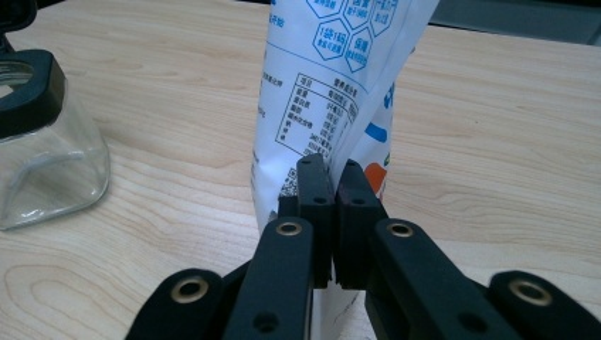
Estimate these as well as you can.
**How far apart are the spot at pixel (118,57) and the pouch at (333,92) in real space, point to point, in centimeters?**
35.5 cm

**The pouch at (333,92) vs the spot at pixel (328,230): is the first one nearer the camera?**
nope

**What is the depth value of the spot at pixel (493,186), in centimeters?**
21.5 cm

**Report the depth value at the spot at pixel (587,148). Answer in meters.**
0.241 m

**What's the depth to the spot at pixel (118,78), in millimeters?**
330 mm

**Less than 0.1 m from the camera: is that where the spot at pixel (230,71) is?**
nope

